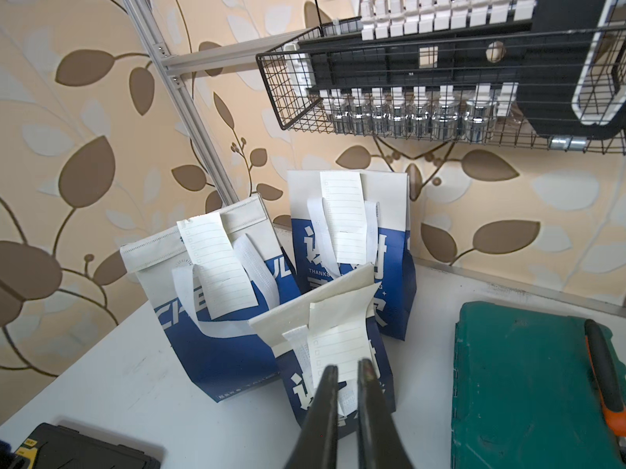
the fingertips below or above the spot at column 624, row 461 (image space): above
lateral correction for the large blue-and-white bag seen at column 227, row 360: left
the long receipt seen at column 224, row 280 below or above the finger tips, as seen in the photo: above
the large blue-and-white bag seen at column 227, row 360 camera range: 40.3 centimetres
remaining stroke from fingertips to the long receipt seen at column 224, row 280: 25.0 centimetres
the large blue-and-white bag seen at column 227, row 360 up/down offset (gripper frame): 26.0 centimetres down
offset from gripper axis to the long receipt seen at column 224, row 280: 17.5 centimetres left, 14.7 centimetres down
